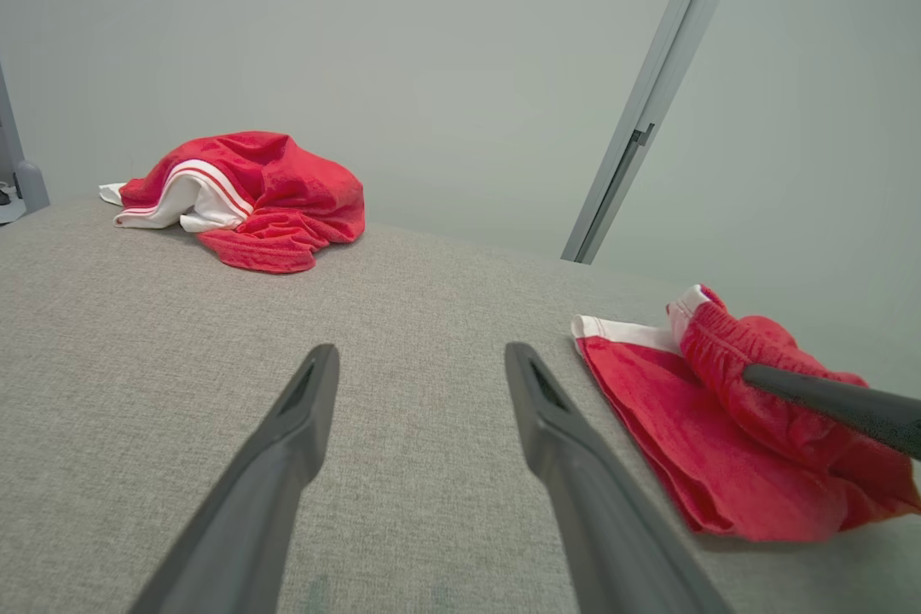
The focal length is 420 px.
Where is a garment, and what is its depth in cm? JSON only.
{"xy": [251, 193], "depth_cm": 33.8}
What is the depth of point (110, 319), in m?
0.244
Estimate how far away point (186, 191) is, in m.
0.308
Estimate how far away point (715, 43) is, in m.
0.591
